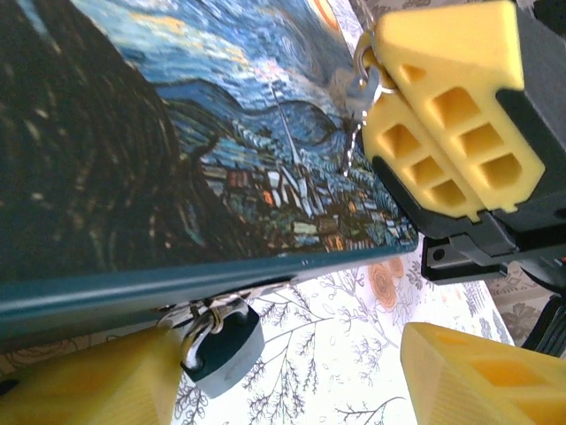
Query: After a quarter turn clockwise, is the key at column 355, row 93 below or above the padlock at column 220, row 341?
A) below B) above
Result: A)
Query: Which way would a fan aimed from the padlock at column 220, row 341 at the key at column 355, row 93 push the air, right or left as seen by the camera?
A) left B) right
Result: B)
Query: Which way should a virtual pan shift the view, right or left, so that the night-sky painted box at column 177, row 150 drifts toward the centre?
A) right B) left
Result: B)
